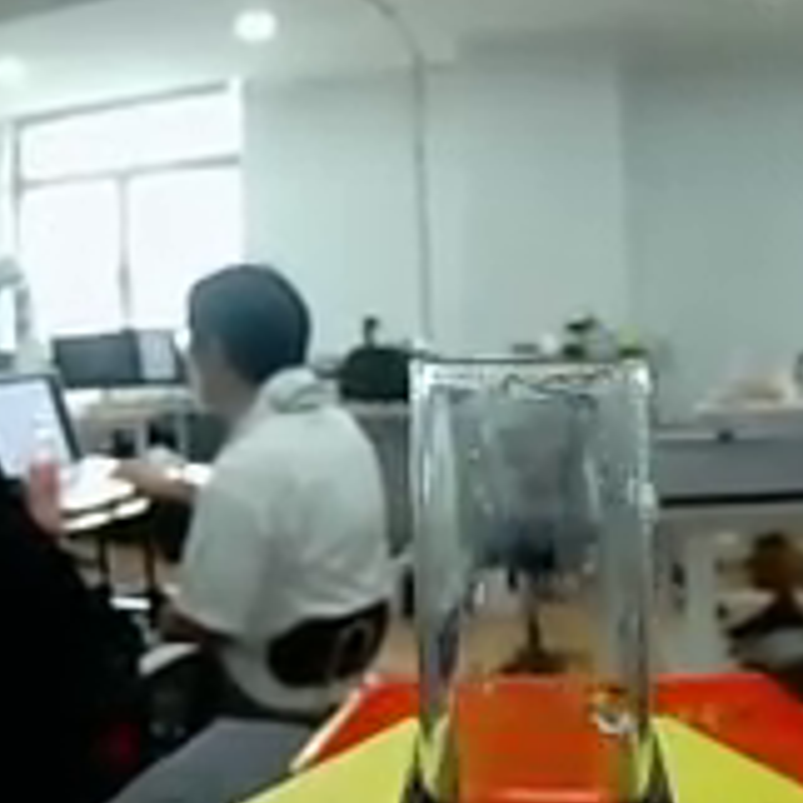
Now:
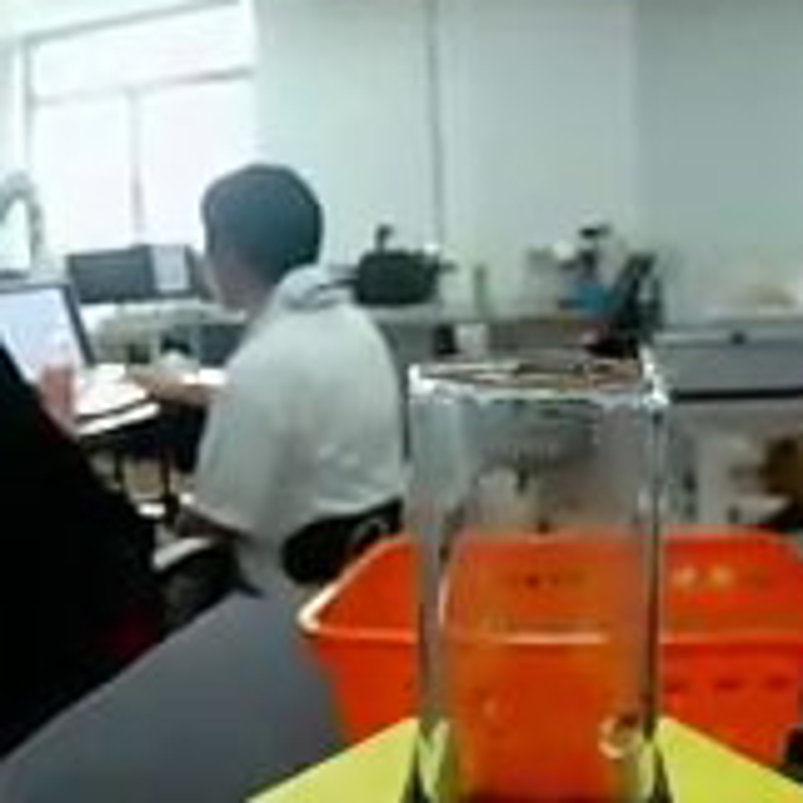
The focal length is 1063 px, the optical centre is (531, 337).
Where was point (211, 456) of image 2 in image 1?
[197, 553]
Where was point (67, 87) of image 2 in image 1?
[55, 169]
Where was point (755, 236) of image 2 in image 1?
[742, 329]
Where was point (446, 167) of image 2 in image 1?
[433, 256]
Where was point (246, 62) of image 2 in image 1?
[234, 149]
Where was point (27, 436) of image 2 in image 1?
[12, 543]
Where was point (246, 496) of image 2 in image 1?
[231, 598]
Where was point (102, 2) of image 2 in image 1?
[92, 86]
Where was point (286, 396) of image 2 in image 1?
[271, 499]
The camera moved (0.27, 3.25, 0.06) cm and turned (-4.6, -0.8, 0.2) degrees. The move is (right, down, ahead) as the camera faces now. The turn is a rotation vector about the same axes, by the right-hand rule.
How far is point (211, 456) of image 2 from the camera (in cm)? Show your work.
Match in image 1: (197, 553)
Lens distortion: too large to triangulate
Estimated depth: about 172.7 cm
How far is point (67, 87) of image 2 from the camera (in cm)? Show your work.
Match in image 1: (55, 169)
Lens distortion: too large to triangulate
Estimated depth: about 550.9 cm
